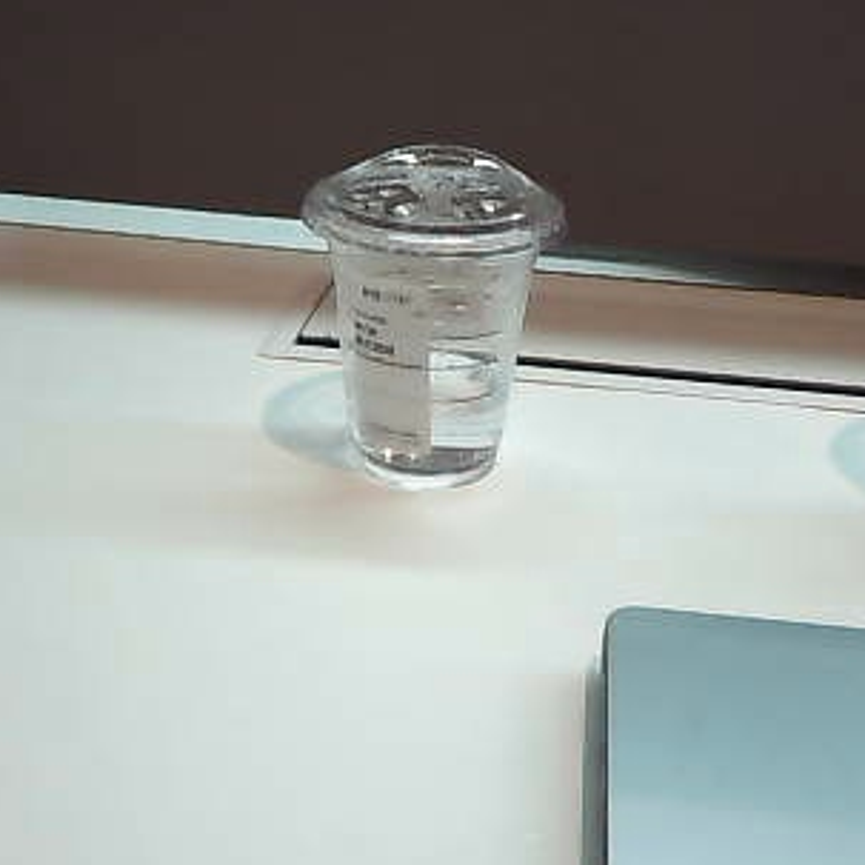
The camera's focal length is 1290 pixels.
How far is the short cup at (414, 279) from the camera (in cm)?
50.5
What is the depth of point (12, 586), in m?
0.428
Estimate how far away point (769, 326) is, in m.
0.674
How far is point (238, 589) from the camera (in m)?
0.432
